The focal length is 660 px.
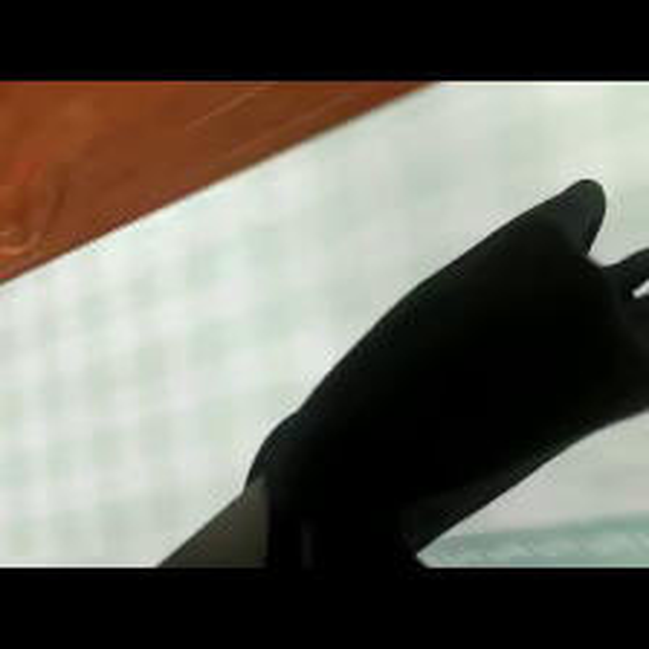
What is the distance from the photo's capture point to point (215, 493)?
0.650 m

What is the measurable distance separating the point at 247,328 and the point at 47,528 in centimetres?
35.7

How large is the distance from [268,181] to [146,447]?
0.301 m

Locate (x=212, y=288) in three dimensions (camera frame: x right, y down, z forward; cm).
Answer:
(-6.9, -7.2, 66.3)

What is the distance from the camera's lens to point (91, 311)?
0.751 metres

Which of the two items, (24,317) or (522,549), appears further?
(24,317)

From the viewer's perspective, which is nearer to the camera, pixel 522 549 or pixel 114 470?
pixel 522 549

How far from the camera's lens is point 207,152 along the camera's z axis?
64.8cm

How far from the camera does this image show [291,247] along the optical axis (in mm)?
617

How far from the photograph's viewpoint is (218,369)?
2.150 feet

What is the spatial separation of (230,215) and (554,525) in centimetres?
40.1

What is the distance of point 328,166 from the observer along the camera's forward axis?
23.62 inches

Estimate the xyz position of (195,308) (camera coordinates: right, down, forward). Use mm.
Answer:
(-88, -53, 674)

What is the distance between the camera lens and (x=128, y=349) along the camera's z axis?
0.719 metres

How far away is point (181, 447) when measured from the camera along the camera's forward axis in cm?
67.6

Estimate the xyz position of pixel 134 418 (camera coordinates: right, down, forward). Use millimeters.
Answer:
(-158, 62, 711)

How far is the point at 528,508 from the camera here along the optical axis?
1.641 feet

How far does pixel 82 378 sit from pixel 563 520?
51.8 cm

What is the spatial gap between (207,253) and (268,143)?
123mm

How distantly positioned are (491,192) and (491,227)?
28mm
